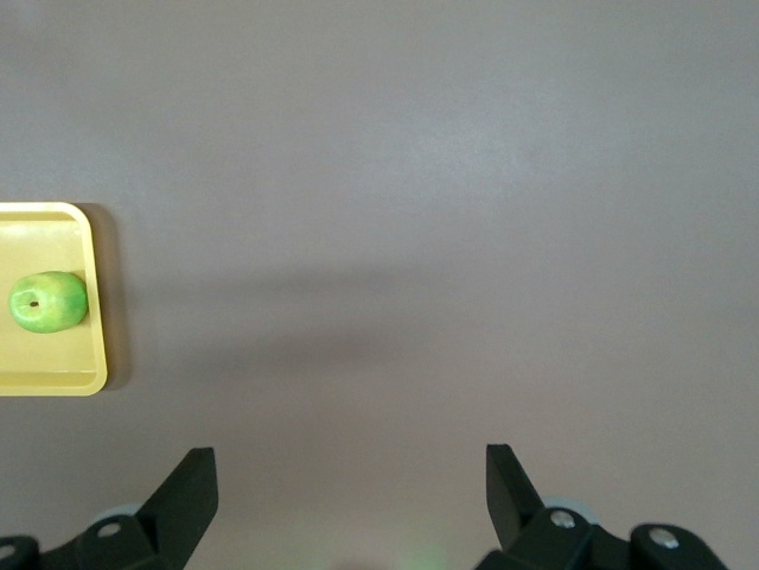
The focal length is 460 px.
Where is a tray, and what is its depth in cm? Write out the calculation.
Position in the image: (45, 236)
Opposite edges: (53, 203), (53, 394)
Size in pixels = 394 − 203 = 191 px
Actual size ≈ 26.2 cm
Distance = focal length × actual size / size in pixels = 460 × 26.2 / 191 = 63.1 cm
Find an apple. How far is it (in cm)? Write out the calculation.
Position in the image: (45, 302)
Opposite edges: (44, 271), (51, 332)
Size in pixels = √((51 − 44)² + (332 − 271)²) = 61 px
Actual size ≈ 7.6 cm
Distance = focal length × actual size / size in pixels = 460 × 7.6 / 61 = 57.3 cm
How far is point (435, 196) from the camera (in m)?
0.592
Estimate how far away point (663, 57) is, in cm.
55.1
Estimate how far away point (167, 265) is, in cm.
62.1
